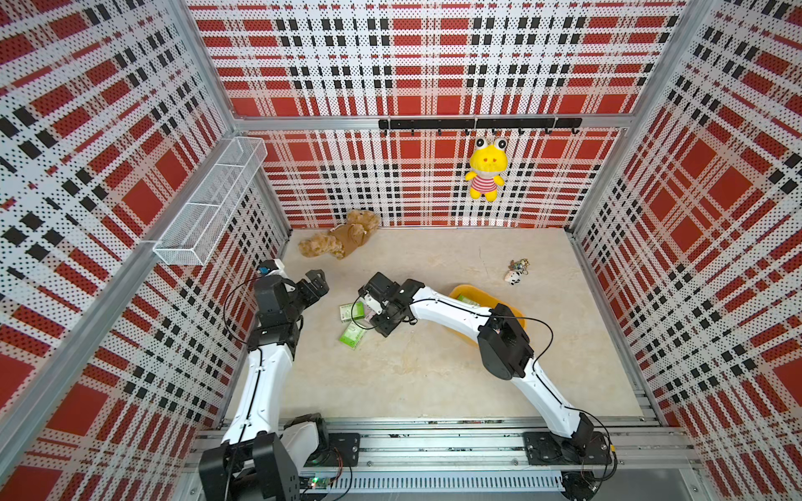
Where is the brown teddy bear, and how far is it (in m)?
(359, 225), 1.069 m
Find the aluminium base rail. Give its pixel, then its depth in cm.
(409, 458), 74.0 cm
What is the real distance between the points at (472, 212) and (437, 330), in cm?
53.3
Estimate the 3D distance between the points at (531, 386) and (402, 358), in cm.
40.3
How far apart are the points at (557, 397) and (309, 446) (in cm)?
51.1
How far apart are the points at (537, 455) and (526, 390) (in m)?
0.22
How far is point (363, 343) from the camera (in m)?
0.93
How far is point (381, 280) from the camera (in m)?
0.77
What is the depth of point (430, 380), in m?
0.86
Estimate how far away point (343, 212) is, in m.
1.23
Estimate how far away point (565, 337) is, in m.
0.94
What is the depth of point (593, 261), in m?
1.17
